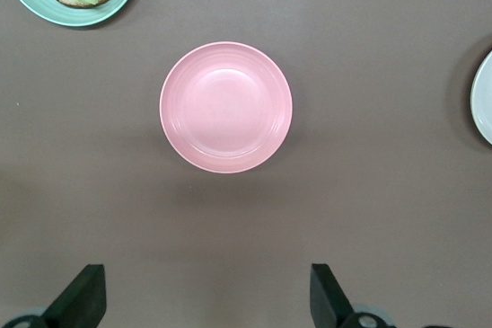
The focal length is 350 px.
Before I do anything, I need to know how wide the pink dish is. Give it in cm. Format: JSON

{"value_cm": 19.7}

